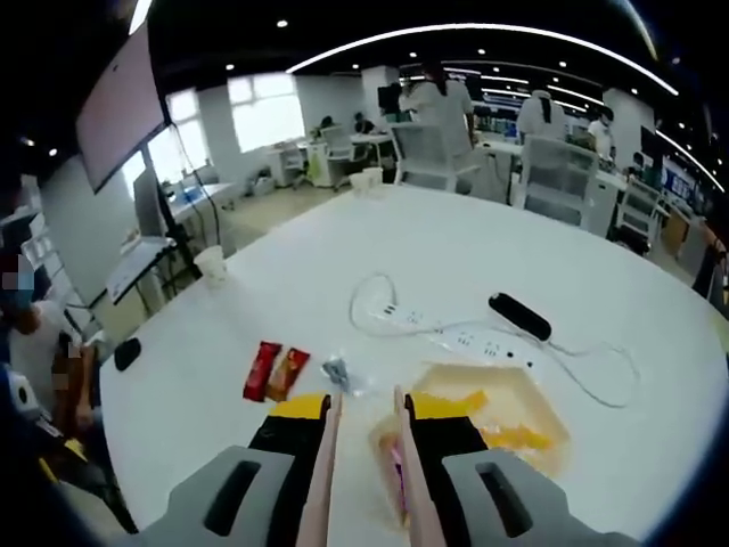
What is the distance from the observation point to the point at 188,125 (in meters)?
2.720

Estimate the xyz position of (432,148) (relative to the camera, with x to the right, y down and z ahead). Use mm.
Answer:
(410, -856, 1340)

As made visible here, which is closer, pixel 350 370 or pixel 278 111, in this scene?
pixel 350 370

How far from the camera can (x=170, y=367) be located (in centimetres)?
31.8

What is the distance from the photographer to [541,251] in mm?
465

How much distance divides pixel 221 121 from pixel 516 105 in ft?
20.838

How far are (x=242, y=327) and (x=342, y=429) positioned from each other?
260 mm

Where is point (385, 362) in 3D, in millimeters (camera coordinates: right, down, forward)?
(23, 107, 309)

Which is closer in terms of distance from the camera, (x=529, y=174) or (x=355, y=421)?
(x=355, y=421)

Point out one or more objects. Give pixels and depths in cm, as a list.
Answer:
- paper cup (211, 264): 45.4 cm
- power strip (473, 341): 31.5 cm
- round white tabletop (478, 262): 45.6 cm
- container (502, 416): 20.9 cm

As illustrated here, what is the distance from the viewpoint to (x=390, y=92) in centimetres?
284.8

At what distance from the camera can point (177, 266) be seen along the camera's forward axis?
2265 millimetres

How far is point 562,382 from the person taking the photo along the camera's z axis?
0.228 metres

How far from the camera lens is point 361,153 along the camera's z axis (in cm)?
318.4

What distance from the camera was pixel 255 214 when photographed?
10.690ft

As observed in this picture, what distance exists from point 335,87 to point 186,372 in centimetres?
644.7

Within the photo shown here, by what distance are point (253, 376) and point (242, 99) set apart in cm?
527.1
